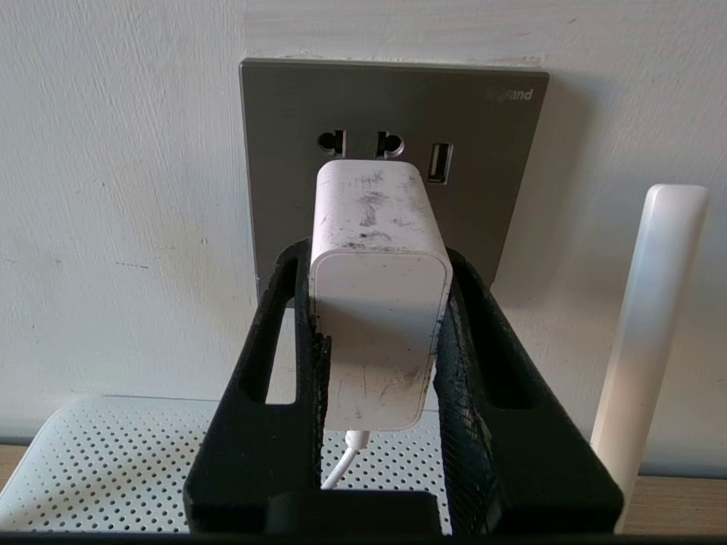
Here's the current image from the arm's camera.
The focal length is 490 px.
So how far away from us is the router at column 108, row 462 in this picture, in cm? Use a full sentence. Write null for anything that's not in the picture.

The camera sees the router at column 108, row 462 at a depth of 21 cm.

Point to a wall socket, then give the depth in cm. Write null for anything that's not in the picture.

column 487, row 151, 16 cm

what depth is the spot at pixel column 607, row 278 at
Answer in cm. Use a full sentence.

The z-distance from the camera to the spot at pixel column 607, row 278 is 20 cm.

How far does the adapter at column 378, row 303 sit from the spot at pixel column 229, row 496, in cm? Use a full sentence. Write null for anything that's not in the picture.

As the crow flies, the spot at pixel column 229, row 496 to the adapter at column 378, row 303 is 5 cm.

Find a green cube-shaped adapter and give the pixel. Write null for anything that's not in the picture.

null

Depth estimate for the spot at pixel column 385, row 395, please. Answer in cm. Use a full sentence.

From the lens, the spot at pixel column 385, row 395 is about 12 cm away.

